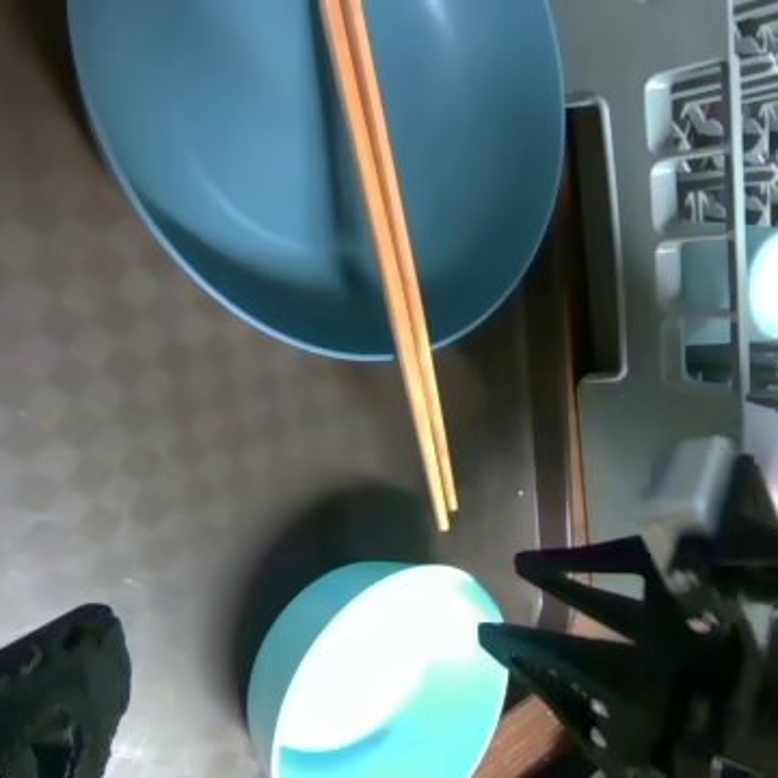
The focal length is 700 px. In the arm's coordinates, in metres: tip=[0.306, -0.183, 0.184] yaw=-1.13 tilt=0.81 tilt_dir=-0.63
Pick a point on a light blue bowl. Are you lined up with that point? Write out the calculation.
Light blue bowl: at (379, 671)
Where the gripper would land if lowered straight down: (62, 445)
Error right in the picture ~ 0.131 m
Error up in the picture ~ -0.124 m
Picture right, in the arm's axes = (cos(yaw), sin(yaw)) = (cos(-1.13), sin(-1.13)) = (0.427, -0.904)
Picture up, in the arm's axes = (-sin(yaw), cos(yaw)) = (0.904, 0.427)
Move = error right * picture right + error up * picture up = 0.131 * (0.427, -0.904) + (-0.124) * (0.904, 0.427) = (-0.056, -0.171) m
New position = tip + move = (0.306, -0.183) + (-0.056, -0.171) = (0.250, -0.354) m
Length of the move = sqrt((-0.056)**2 + (-0.171)**2) = 0.180 m
Lined up (within 0.02 m)? 0.180 >= 0.02, so no
